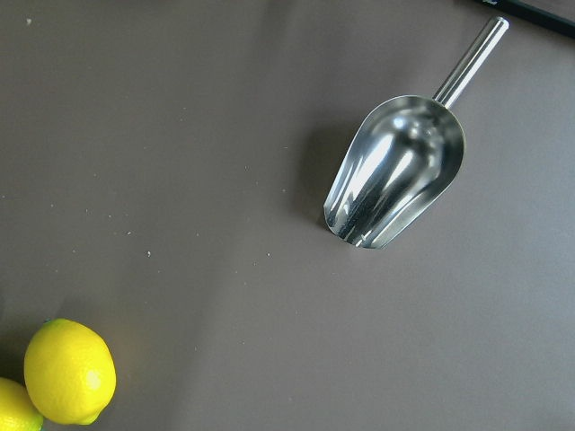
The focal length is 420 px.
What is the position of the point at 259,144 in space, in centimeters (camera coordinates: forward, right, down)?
(40.6, -2.9, -6.9)

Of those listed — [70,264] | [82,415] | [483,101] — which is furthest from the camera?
[483,101]

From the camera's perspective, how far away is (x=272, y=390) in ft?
1.288

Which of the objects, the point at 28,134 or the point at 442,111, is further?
the point at 28,134

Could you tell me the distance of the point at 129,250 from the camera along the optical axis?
15.53 inches

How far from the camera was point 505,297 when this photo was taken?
40.8 cm

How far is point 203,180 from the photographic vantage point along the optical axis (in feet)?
1.318

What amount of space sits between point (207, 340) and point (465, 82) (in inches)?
13.18

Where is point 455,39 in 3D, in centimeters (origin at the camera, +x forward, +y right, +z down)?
(42.2, 16.9, -17.7)

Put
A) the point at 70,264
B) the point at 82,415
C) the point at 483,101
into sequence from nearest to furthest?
1. the point at 82,415
2. the point at 70,264
3. the point at 483,101

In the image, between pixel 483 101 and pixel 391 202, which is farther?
pixel 483 101

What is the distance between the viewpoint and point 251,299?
1.302ft

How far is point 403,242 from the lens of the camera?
40.7cm

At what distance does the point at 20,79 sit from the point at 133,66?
0.109 meters

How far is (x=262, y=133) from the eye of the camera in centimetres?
40.7

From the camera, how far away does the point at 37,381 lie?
1.076 feet

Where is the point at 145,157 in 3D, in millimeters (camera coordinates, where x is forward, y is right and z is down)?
(400, -137, -55)

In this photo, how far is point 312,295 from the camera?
1.311 ft

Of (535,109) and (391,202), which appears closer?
(391,202)

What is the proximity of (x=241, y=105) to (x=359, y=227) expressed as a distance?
166 millimetres

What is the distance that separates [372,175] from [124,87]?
0.832 feet

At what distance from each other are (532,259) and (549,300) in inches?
1.73

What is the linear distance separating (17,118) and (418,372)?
456mm
